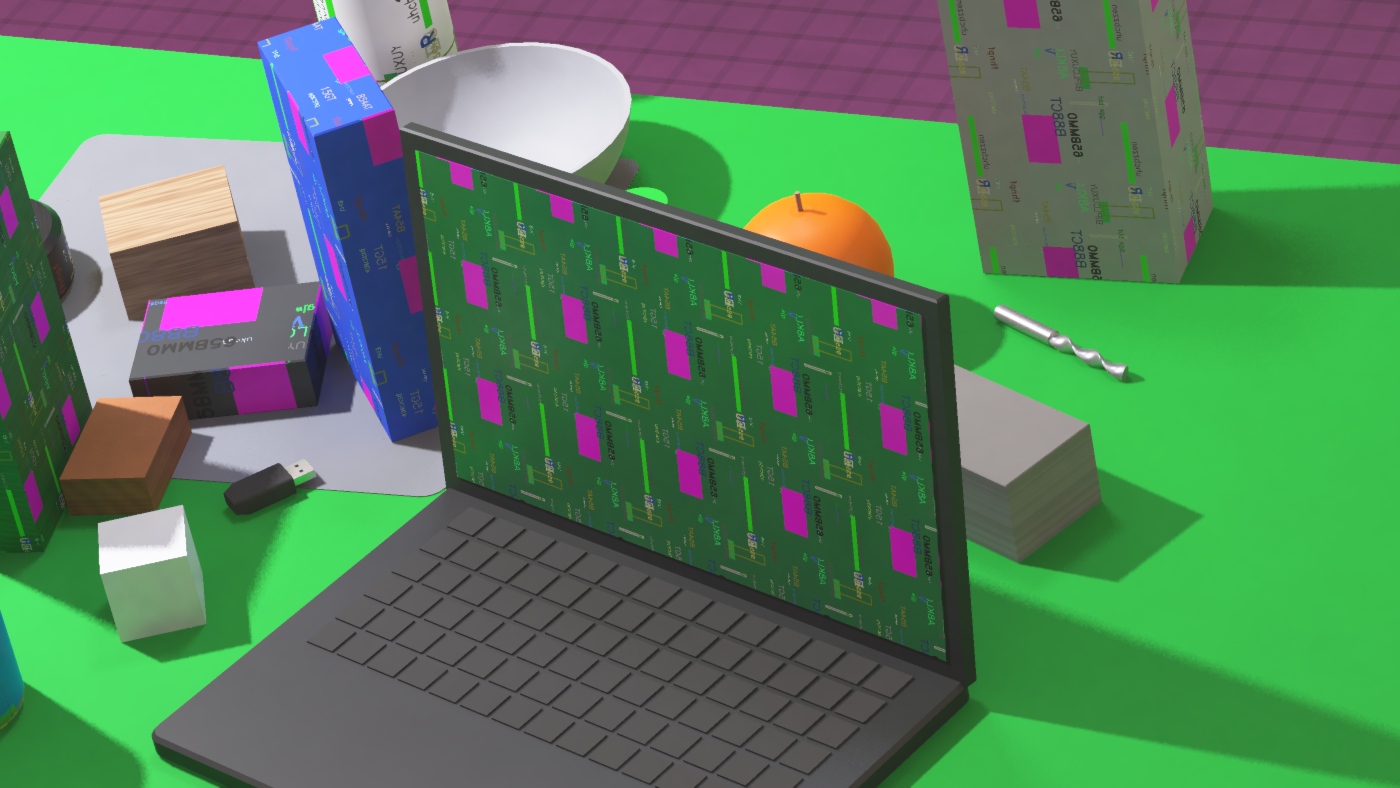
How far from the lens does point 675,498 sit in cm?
222.4

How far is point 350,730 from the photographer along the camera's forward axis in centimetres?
219.5

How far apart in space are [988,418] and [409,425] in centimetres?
30.2

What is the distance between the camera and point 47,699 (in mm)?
2272

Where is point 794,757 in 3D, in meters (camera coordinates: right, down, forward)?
(0.040, 0.154, 2.126)

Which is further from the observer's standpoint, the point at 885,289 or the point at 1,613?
the point at 1,613

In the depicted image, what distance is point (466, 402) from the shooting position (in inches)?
90.33

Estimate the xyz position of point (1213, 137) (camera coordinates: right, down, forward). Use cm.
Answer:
(40.7, -20.3, 397.5)

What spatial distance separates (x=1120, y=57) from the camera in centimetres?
231.7

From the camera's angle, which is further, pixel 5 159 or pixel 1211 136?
pixel 1211 136

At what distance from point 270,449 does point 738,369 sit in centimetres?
33.4

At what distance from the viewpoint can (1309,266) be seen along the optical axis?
2.379 metres

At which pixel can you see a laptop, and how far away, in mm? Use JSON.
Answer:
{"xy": [631, 518], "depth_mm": 2251}

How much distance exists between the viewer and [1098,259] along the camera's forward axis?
2.392 metres

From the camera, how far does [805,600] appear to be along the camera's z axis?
2194mm

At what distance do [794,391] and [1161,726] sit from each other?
211 mm

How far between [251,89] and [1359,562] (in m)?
0.761

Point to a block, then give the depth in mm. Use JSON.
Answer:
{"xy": [125, 456], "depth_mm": 2380}

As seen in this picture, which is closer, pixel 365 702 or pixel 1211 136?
pixel 365 702
